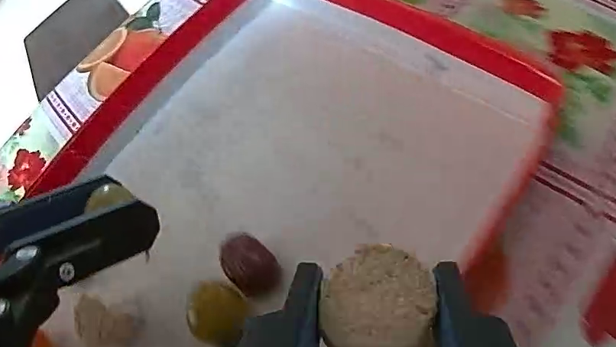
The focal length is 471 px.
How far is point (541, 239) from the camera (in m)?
0.18
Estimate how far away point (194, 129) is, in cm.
24.0
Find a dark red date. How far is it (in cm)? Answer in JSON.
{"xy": [248, 262], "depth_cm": 17.7}
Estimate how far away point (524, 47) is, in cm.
23.1
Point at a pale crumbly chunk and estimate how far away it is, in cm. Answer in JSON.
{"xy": [109, 318], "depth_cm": 16.5}
